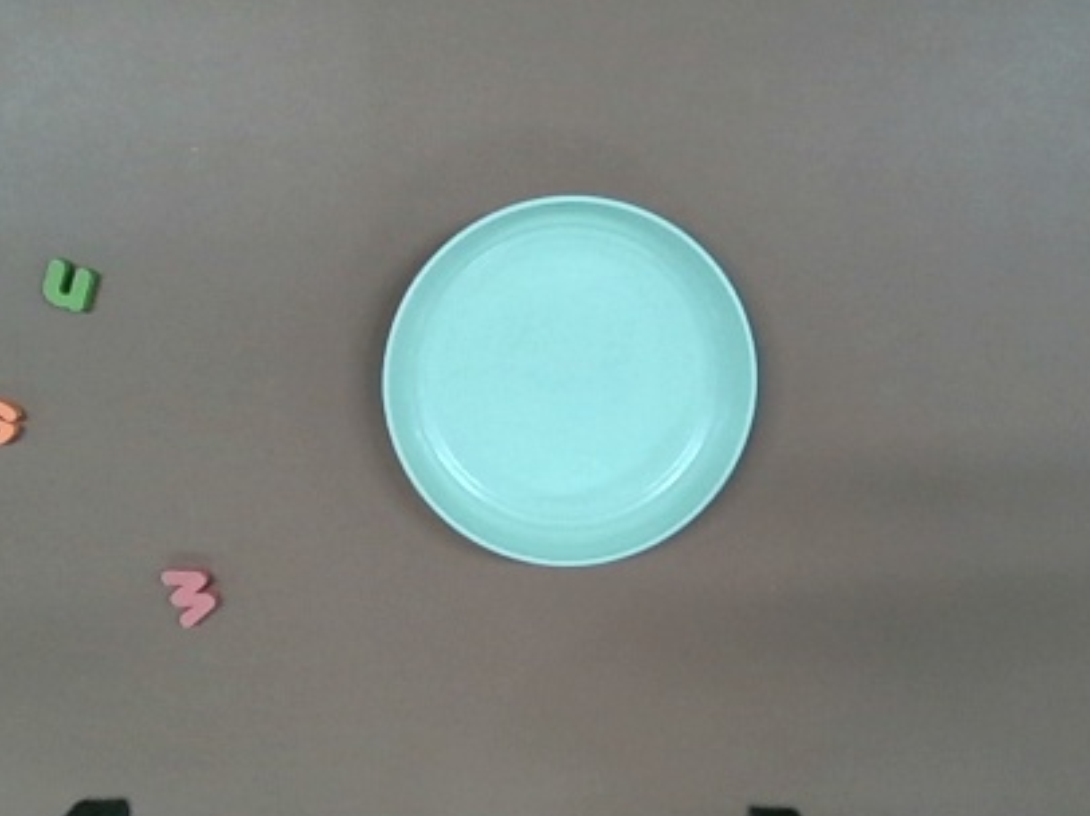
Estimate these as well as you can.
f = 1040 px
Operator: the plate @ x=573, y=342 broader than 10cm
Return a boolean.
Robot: True
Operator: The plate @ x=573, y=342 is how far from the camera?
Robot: 56.7cm
